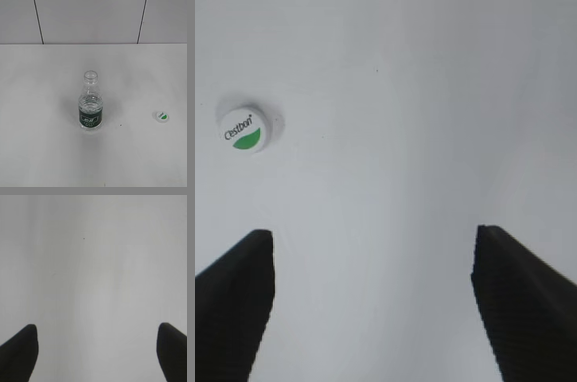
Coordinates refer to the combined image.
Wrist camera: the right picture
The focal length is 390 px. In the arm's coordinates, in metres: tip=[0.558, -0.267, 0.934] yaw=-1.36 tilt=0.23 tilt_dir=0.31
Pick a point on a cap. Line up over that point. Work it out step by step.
Cap: at (246, 131)
Going straight down, the gripper lands at: (377, 171)
Offset right in the image ≈ -0.081 m
Offset up in the image ≈ 0.028 m
Image right, in the arm's axes = (cos(yaw), sin(yaw)) = (cos(-1.36), sin(-1.36)) = (0.209, -0.978)
Image up, in the arm's axes = (-sin(yaw), cos(yaw)) = (0.978, 0.209)
Move = offset right × image right + offset up × image up = -0.081 × (0.209, -0.978) + 0.028 × (0.978, 0.209) = (0.010, 0.085) m
New position = tip + move = (0.558, -0.267) + (0.010, 0.085) = (0.568, -0.182) m
Distance to move = √(0.010² + 0.085²) = 0.086 m
Lined up already (within 0.02 m)? 0.086 ≥ 0.02, so no
